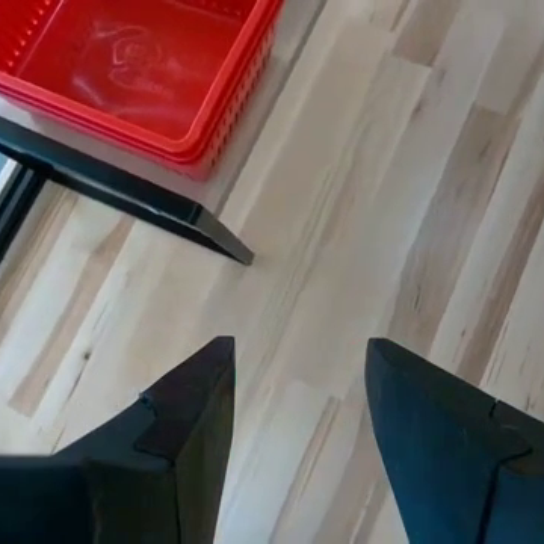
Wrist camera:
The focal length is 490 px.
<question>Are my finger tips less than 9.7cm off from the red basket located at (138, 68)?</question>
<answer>No</answer>
